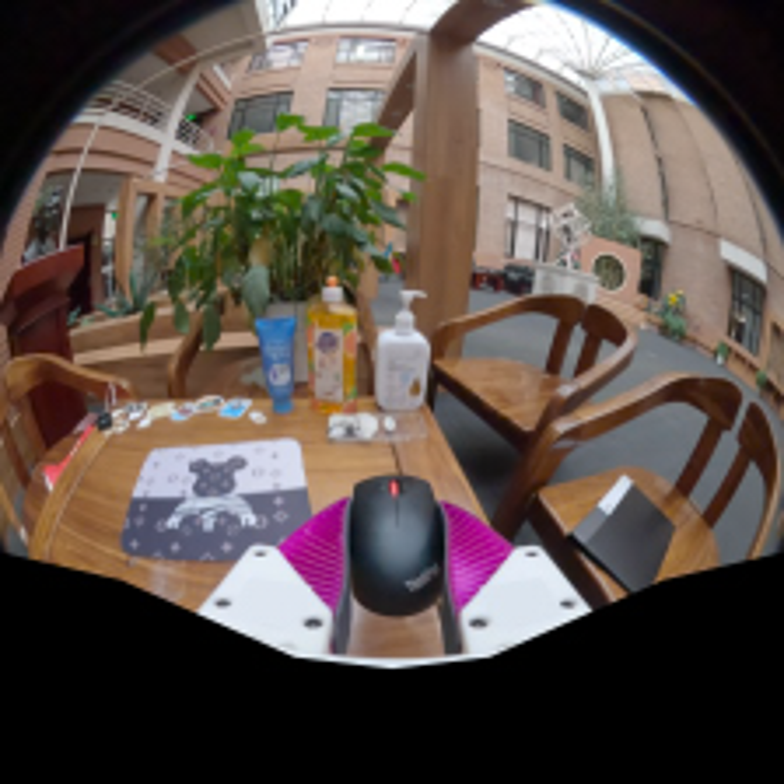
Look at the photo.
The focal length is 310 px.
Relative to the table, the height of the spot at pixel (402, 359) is 9.4 centimeters.
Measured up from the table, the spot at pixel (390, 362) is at 8.8 centimeters.
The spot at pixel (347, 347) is 11.5 centimeters above the table.
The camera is 27.1 centimeters above the table.
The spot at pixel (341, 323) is 15.5 centimeters above the table.
